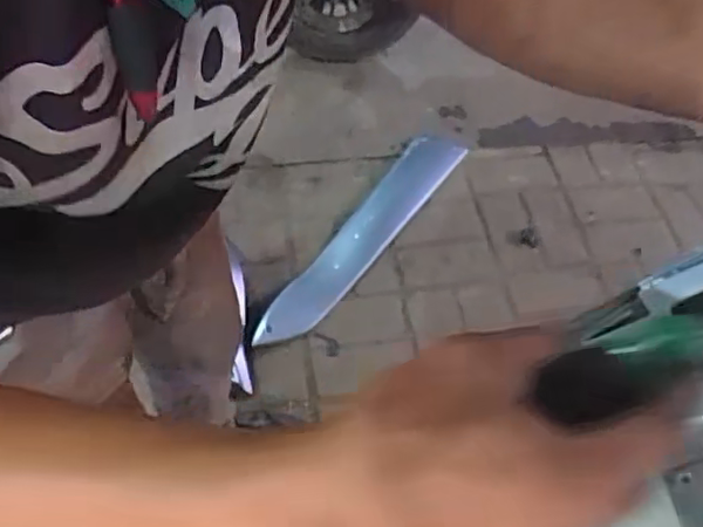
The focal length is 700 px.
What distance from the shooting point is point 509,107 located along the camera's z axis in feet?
5.598

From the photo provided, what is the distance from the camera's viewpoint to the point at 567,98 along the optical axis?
169.2cm

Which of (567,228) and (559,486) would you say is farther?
(567,228)

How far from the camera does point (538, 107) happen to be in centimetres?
170.3

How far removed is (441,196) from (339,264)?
0.965 feet

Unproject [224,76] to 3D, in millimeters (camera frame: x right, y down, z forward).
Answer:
(-50, -73, 272)

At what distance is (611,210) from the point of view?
1.584 m

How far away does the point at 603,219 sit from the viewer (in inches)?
61.59

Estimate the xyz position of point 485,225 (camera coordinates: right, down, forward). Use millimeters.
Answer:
(300, -85, 1560)

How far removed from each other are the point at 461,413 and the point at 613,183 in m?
1.537

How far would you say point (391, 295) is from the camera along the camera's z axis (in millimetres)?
1457

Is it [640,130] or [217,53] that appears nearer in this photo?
[217,53]

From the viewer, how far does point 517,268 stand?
1.511 m

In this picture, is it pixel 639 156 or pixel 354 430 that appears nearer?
pixel 354 430

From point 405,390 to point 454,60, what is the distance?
1629 mm

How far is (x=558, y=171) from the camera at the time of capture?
1.627 m

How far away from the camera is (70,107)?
22.2 cm

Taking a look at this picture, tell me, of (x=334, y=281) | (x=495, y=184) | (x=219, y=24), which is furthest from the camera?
(x=495, y=184)

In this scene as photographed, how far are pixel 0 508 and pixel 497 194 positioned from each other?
1.483m

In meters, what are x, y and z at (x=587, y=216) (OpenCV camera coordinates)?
(0.529, -0.106, 1.564)

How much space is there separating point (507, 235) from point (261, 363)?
0.613m

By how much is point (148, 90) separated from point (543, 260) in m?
1.373

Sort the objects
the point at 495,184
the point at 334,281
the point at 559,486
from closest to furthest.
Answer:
1. the point at 559,486
2. the point at 334,281
3. the point at 495,184
